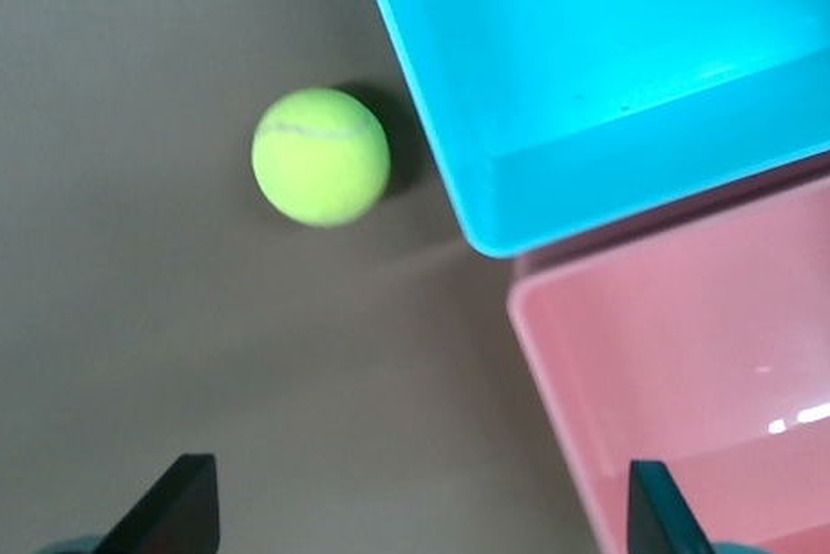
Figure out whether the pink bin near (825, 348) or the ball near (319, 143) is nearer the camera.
the ball
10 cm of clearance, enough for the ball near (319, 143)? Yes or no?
yes
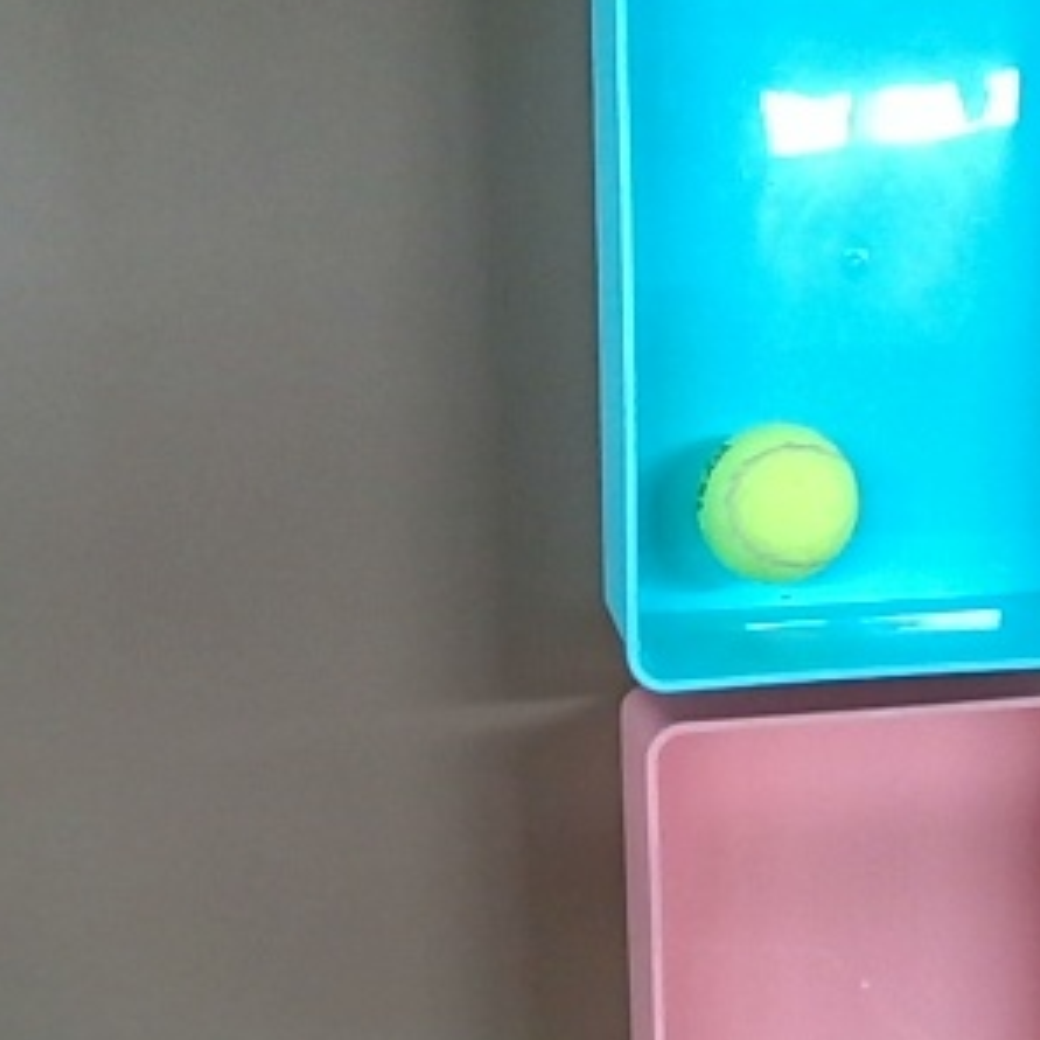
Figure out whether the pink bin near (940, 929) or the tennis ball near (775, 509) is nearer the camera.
the tennis ball
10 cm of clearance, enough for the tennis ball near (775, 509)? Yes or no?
yes
